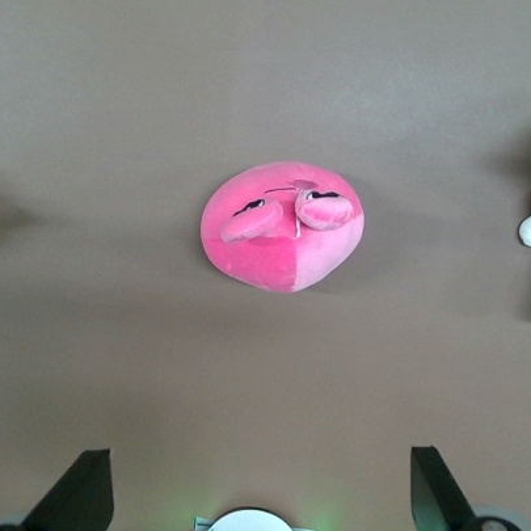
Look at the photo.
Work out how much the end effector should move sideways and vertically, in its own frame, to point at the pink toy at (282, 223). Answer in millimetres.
1 to the right / 66 up
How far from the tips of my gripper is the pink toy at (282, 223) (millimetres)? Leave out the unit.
372
